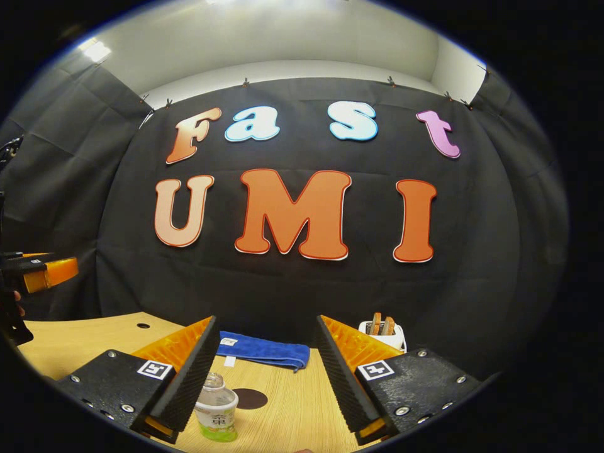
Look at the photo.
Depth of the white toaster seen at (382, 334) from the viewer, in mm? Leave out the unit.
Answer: 475
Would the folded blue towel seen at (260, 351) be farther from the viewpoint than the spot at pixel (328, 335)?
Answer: Yes.
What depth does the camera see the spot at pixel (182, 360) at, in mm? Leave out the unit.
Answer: 69
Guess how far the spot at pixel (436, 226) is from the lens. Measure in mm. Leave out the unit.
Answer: 585
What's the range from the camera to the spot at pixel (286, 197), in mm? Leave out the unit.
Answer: 619
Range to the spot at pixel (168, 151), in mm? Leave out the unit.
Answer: 689
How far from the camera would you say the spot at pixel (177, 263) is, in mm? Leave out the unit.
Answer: 604
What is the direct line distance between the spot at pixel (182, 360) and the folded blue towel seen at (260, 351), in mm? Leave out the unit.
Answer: 584
